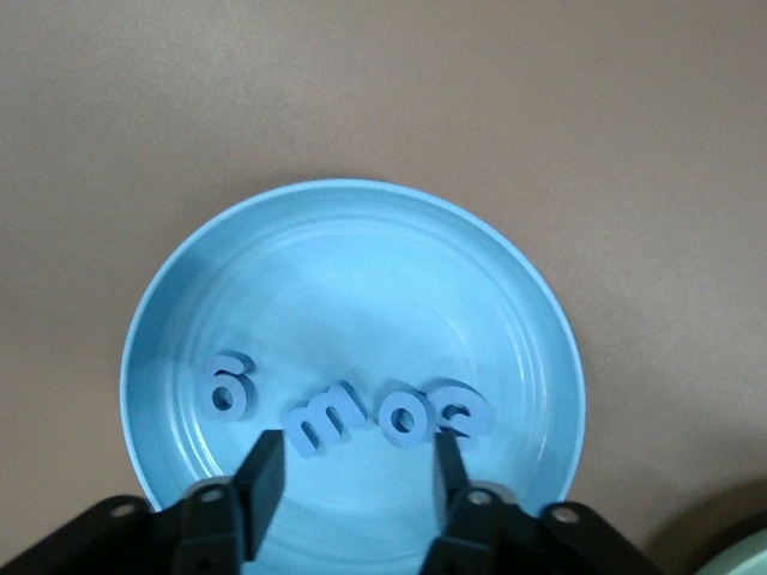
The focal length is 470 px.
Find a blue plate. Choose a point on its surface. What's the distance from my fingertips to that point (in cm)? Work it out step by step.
Where the fingertips would meet: at (358, 468), depth ≈ 16.4 cm
Blue plate: at (361, 240), depth ≈ 19.6 cm
Forward = object depth - fingertip depth = 19.6 - 16.4 = 3.2 cm
Right of the fingertips ≈ -0.1 cm
Down from the fingertips ≈ -8.4 cm
Total distance = sqrt(forward^2 + right^2 + down^2) = sqrt(3.2^2 + (-0.1)^2 + (-8.4)^2) = 9.0 cm
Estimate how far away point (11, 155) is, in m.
0.208
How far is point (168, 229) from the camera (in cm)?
21.0
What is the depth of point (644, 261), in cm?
20.1
